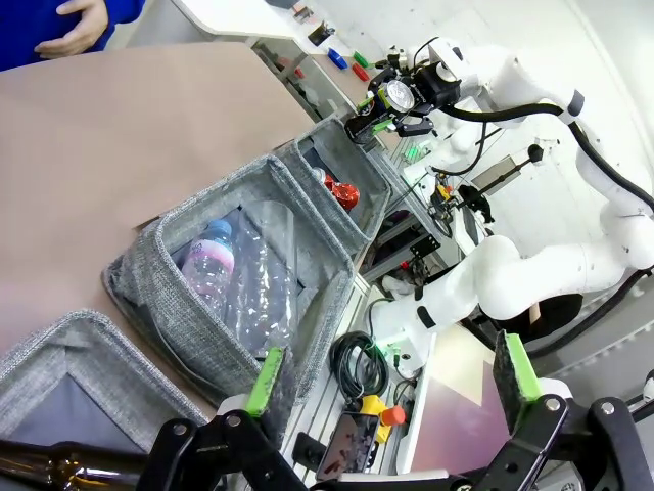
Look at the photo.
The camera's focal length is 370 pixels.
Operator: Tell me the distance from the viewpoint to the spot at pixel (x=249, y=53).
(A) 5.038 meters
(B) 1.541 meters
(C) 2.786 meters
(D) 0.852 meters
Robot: (D) 0.852 meters
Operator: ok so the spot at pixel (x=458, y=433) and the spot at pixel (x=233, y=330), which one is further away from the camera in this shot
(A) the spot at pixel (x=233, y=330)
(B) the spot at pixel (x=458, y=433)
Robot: (B) the spot at pixel (x=458, y=433)
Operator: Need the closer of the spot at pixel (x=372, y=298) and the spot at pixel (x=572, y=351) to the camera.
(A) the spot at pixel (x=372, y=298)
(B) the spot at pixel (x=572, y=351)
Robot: (A) the spot at pixel (x=372, y=298)
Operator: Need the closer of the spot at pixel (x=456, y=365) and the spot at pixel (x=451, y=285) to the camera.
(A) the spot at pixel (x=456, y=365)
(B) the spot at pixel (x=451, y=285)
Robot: (B) the spot at pixel (x=451, y=285)
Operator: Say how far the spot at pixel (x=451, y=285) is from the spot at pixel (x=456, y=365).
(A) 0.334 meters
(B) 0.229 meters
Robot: (A) 0.334 meters
